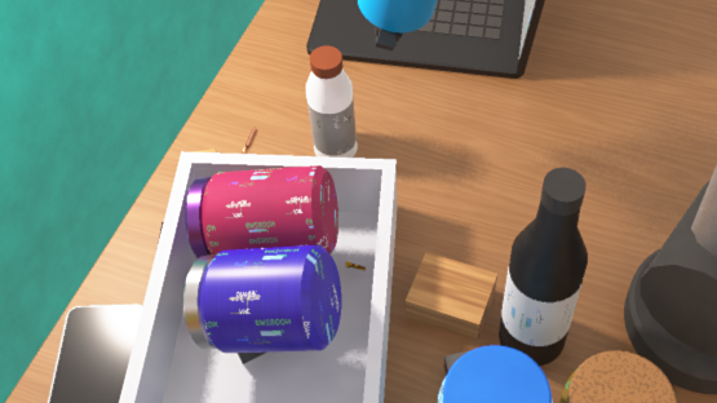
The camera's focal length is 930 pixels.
Of the two, the spot at pixel (182, 45) and the phone located at (87, 385), which one is farther back?
(A) the spot at pixel (182, 45)
(B) the phone located at (87, 385)
A
Along the viewing direction, how far away is the jar located at (264, 300)?
(A) 0.719 m
(B) 0.462 m
(C) 1.118 m
A
How far does the bottle located at (331, 105) lie from the point of view of this shot?
(A) 0.882 m
(B) 0.619 m
(C) 1.793 m
(D) 1.258 m
A
Which one's nearer, the spot at pixel (125, 204) or the spot at pixel (314, 47)?
(A) the spot at pixel (314, 47)
(B) the spot at pixel (125, 204)
A
What depth does the camera see the spot at pixel (372, 342) at?
(A) 1.065 m
(B) 0.757 m
(C) 1.499 m
(D) 0.538 m
B
Which one is more distant from the lens: the spot at pixel (97, 288) or the spot at pixel (549, 271)?
(A) the spot at pixel (549, 271)
(B) the spot at pixel (97, 288)
B
Checking: how far is the spot at pixel (212, 392) from my camera right now?
(A) 0.818 m
(B) 0.196 m
(C) 1.671 m
(D) 0.401 m
A
